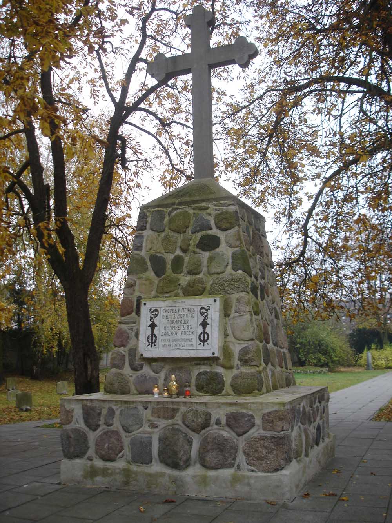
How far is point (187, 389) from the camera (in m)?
4.648
